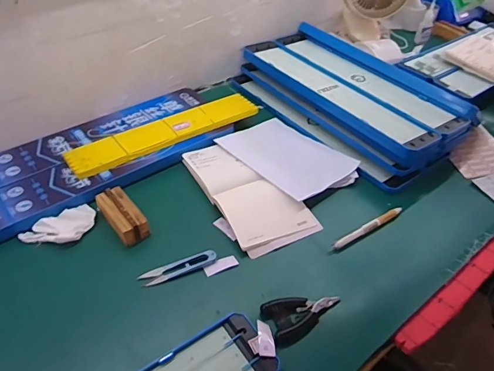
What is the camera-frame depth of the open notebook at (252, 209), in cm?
65.6
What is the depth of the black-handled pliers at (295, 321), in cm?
50.6
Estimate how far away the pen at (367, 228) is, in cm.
61.5
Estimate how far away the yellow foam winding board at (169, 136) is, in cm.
72.9
